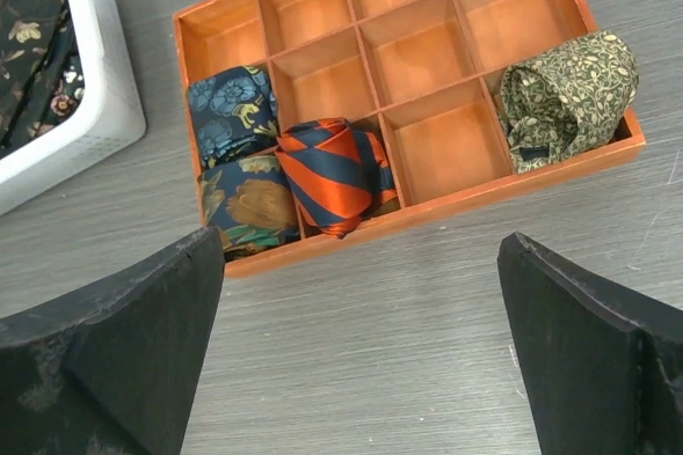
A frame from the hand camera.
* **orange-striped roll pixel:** column 334, row 171
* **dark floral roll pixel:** column 252, row 204
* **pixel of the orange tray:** column 463, row 198
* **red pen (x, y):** no red pen in this image
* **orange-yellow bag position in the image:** no orange-yellow bag in this image
